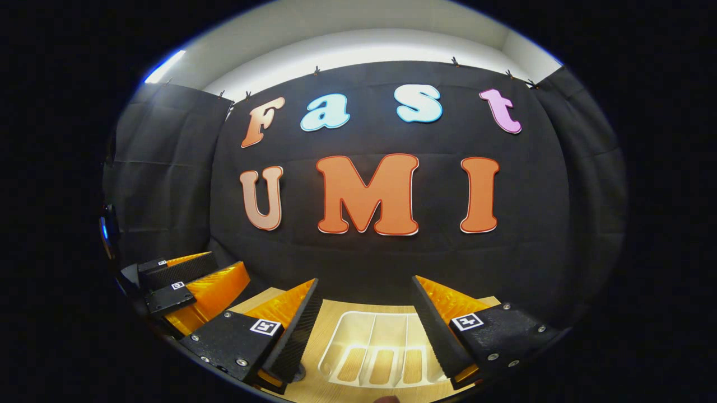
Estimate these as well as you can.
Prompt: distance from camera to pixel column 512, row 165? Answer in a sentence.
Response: Pixel column 512, row 165 is at a depth of 0.498 m.

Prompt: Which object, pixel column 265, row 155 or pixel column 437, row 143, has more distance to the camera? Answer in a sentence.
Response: Of pixel column 265, row 155 and pixel column 437, row 143, the more remote from the camera is pixel column 265, row 155.

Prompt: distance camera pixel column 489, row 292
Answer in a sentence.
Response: Pixel column 489, row 292 has a depth from the camera of 0.558 m.

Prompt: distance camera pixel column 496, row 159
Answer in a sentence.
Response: From the viewpoint of this photo, pixel column 496, row 159 is 0.511 m away.

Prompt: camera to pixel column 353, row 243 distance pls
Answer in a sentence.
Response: From where the picture was taken, pixel column 353, row 243 is about 0.640 m away.

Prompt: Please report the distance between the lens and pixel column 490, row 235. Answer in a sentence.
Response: The estimated depth of pixel column 490, row 235 from the camera is 0.534 m.

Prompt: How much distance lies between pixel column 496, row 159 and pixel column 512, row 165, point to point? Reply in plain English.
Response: Straight-line distance, pixel column 496, row 159 to pixel column 512, row 165: 0.083 m.

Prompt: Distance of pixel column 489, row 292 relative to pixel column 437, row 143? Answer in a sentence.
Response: The real-world distance between pixel column 437, row 143 and pixel column 489, row 292 is approximately 0.744 m.

